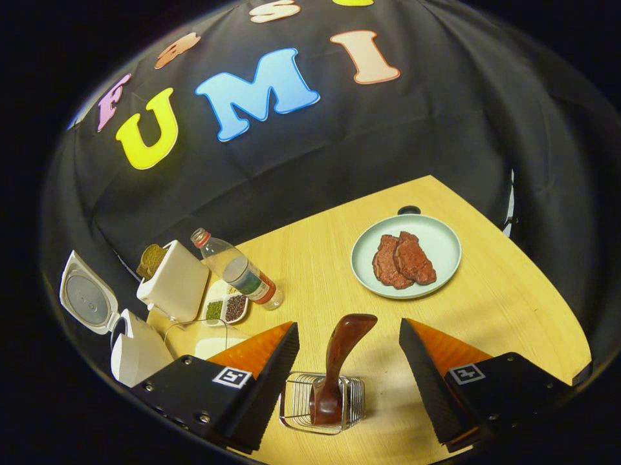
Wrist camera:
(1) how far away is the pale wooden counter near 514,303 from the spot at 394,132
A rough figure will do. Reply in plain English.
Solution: Around 61 cm, point to point.
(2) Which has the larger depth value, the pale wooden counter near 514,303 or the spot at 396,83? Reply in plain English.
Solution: Farther: the spot at 396,83
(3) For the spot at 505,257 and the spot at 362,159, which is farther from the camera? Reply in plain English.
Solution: The farther one is the spot at 362,159.
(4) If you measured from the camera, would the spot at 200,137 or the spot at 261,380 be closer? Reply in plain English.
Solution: The spot at 261,380.
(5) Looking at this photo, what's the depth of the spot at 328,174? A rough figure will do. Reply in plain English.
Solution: Depth: 64 cm.
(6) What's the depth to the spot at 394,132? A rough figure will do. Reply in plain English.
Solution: It's 55 cm away.
